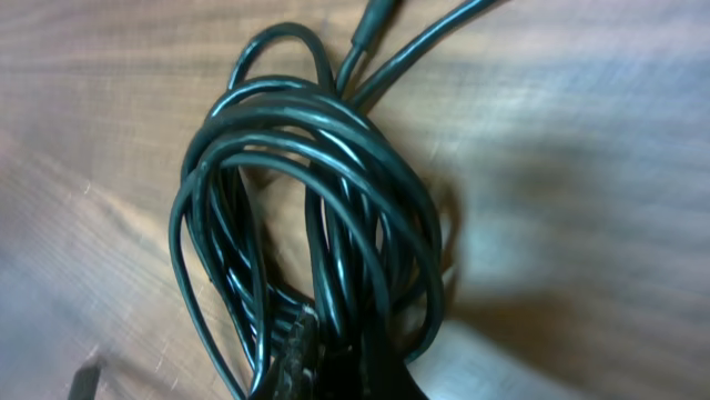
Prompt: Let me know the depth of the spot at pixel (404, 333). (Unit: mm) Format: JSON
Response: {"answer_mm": 111}

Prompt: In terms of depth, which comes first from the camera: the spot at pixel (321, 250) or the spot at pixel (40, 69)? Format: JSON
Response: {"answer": "spot at pixel (321, 250)"}

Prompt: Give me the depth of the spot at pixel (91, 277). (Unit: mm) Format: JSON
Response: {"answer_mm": 194}

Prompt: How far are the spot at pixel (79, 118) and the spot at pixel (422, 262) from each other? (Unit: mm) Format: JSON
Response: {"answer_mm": 210}

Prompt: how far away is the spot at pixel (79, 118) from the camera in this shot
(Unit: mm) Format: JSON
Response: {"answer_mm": 199}

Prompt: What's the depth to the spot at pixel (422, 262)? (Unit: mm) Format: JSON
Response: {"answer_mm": 91}

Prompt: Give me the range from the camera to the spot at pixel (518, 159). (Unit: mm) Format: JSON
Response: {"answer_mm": 100}

